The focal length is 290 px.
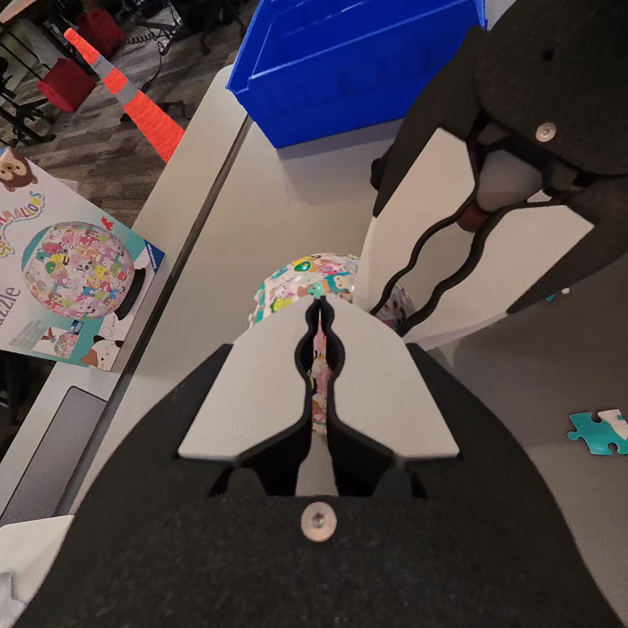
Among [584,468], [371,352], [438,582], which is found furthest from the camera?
[584,468]

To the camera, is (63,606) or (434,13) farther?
(434,13)

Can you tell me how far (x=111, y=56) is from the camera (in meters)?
3.486

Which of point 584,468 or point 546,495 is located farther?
point 584,468

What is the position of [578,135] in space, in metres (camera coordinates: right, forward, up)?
(0.088, 0.094, 0.059)

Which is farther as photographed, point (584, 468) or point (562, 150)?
point (584, 468)

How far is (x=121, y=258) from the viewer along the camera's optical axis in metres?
0.410

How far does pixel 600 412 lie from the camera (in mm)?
190

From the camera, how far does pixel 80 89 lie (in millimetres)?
3259

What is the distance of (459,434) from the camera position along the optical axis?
6.6 centimetres

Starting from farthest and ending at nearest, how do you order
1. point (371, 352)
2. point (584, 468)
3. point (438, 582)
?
point (584, 468) → point (371, 352) → point (438, 582)

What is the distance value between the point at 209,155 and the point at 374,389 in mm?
582

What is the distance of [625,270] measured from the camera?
0.714 feet

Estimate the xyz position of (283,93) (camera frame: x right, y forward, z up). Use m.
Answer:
(-0.037, 0.368, 0.272)

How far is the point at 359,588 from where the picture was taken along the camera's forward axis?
0.135 feet

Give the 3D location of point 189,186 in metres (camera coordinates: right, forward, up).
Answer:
(-0.213, 0.516, 0.220)

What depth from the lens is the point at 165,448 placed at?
2.55 inches

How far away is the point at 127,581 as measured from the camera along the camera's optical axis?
0.043 m

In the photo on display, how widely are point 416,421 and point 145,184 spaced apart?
2453 mm

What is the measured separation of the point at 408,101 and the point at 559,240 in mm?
340

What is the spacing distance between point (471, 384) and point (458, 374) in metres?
0.012

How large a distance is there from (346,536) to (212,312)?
35.9cm

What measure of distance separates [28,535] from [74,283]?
300 millimetres
